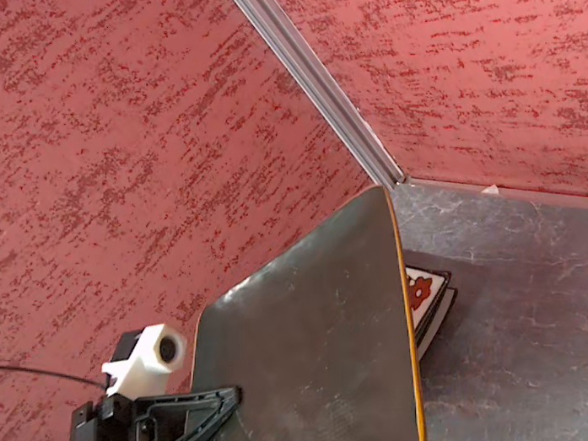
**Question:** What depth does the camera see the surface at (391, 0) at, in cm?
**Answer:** approx. 61.9 centimeters

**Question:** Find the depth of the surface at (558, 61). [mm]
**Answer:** approx. 498 millimeters

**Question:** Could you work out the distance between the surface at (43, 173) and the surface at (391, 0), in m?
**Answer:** approx. 0.436 meters

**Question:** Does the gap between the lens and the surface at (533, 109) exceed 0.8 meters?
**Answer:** nope

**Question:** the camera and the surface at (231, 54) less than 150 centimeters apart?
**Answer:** yep

